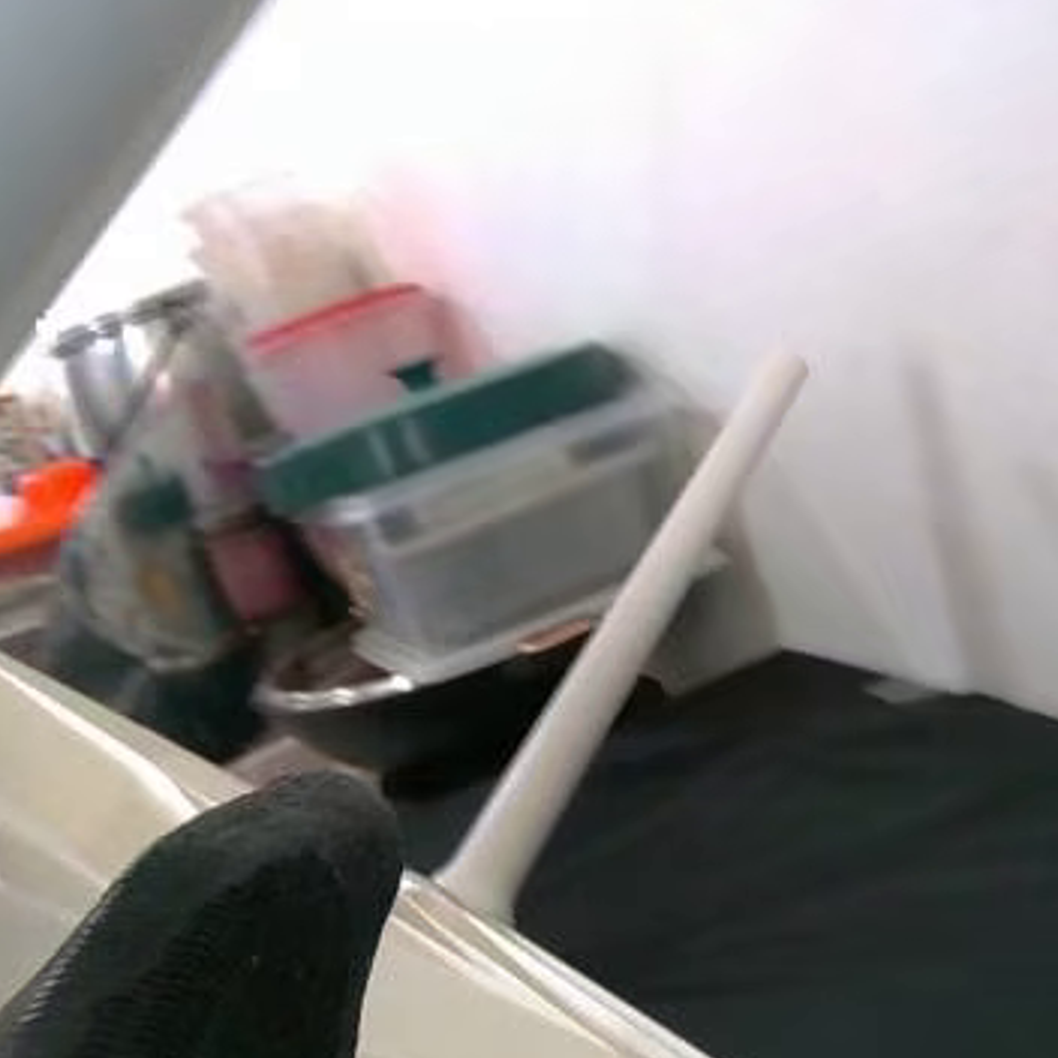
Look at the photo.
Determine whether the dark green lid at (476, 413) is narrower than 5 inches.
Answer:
Yes.
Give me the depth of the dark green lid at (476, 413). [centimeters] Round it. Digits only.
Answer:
99
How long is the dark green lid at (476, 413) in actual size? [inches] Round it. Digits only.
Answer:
13
